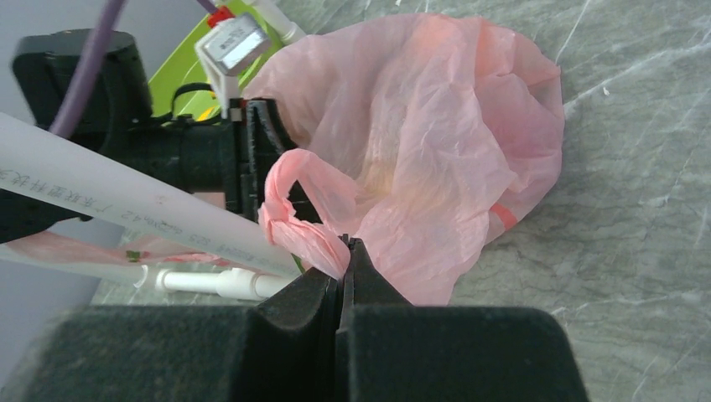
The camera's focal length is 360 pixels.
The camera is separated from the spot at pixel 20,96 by 60 centimeters.
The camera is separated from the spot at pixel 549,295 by 27 centimeters.
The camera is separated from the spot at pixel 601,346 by 24 centimeters.
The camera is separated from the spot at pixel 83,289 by 70 centimeters.
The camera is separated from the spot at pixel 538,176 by 26 centimeters.
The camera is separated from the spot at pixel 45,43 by 22 centimeters.
